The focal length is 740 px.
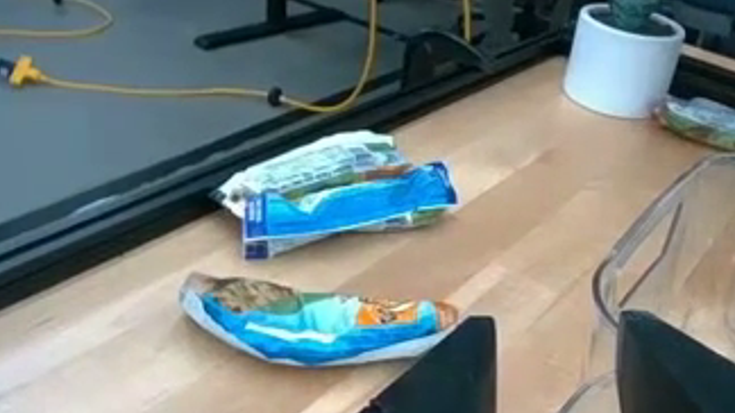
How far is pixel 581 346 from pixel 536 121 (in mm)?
280

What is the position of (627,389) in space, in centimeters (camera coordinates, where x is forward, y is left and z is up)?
(9.4, -3.5, -2.5)

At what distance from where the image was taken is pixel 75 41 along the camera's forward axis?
3037 millimetres

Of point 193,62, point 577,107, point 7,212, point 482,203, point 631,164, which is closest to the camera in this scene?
point 482,203

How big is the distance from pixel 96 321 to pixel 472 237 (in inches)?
8.39

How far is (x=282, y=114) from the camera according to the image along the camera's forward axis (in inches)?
104.06

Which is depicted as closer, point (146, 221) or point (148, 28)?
point (146, 221)

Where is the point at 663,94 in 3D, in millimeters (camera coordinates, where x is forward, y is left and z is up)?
(635, -268, 102)

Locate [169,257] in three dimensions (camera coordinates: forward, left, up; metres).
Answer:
(0.413, 0.104, -0.028)

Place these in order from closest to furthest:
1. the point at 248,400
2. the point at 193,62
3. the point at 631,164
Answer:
1. the point at 248,400
2. the point at 631,164
3. the point at 193,62

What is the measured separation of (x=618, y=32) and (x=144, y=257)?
420 mm

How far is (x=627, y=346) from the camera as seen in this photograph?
9.4 cm

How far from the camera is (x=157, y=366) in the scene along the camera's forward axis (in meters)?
0.343

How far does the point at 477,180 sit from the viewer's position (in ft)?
1.692

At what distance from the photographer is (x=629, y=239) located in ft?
0.877

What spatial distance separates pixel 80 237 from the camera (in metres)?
0.398

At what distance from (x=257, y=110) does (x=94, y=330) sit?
2348 millimetres

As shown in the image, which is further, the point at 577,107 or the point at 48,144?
the point at 48,144

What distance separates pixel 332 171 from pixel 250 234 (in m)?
0.076

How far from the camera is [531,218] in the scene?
1.559 feet

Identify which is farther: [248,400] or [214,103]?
[214,103]

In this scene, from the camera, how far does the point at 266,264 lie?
41.4 cm

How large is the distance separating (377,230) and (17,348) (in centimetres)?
19.3
